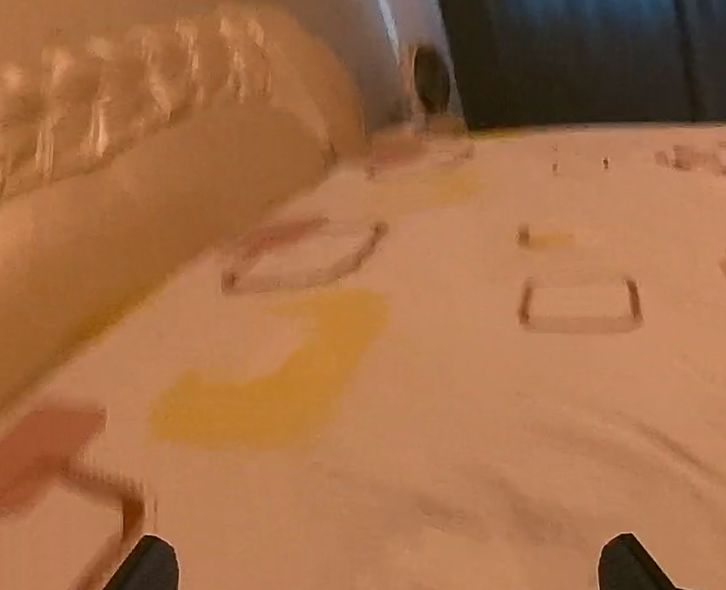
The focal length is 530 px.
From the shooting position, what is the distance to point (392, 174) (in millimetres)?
1171

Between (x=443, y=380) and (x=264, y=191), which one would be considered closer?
(x=443, y=380)

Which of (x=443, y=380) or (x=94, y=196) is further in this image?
(x=94, y=196)

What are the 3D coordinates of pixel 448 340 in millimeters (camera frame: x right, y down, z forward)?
(73, 38, 442)

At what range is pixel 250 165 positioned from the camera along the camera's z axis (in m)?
1.123

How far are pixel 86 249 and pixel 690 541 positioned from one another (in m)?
0.841

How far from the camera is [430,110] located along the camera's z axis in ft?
7.930

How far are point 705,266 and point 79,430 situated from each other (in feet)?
2.173

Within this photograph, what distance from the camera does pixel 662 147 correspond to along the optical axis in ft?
3.000

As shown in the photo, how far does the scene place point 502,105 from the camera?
2.675 m

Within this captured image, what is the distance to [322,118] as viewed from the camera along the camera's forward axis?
1379mm

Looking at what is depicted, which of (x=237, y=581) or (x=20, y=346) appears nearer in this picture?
(x=237, y=581)

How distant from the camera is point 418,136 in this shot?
160.4cm

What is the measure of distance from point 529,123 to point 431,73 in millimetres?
617

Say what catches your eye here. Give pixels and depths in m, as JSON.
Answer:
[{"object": "tufted headboard", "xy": [27, 148], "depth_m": 0.722}, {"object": "patterned bedsheet", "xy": [555, 421], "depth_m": 0.311}]

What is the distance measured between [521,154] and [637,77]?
1816 millimetres

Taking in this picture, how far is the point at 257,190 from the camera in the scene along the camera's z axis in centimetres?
111.4

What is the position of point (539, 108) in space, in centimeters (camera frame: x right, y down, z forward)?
(92.1, -103.9, 259.8)
